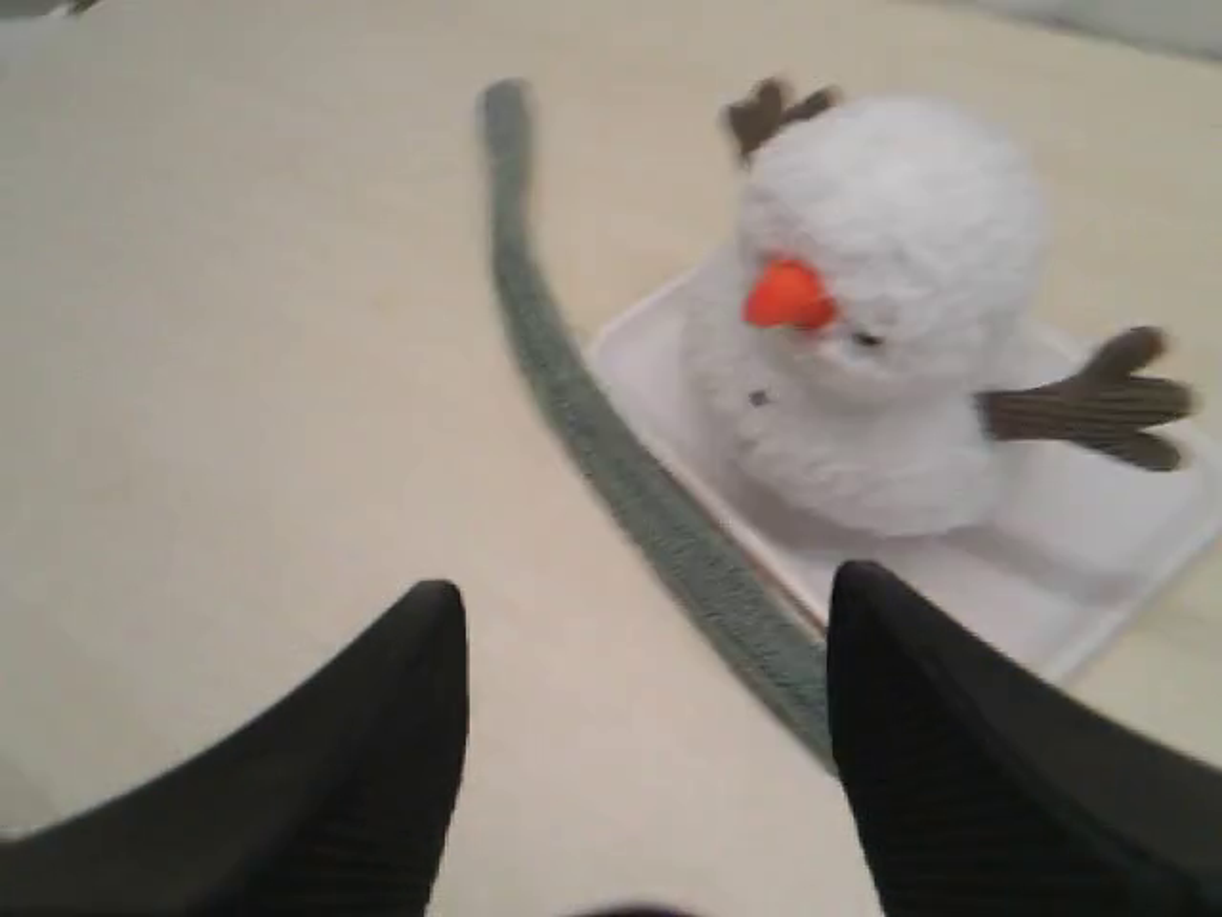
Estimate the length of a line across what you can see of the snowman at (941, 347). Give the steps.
Real size ≈ 14.4 cm
Edges: (904, 535), (986, 125)
Apparent size = sqrt((986 - 904)^2 + (535 - 125)^2) = 418 px
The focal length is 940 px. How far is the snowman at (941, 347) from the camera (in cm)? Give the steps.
Distance from the camera = focal length * real size / apparent size = 940 * 14.4 / 418 = 32.4 cm
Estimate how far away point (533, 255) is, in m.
0.549
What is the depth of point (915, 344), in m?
0.292
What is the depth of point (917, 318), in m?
0.287
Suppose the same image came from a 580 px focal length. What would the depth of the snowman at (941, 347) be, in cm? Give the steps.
Distance from the camera = focal length * real size / apparent size = 580 * 14.4 / 418 = 20.0 cm
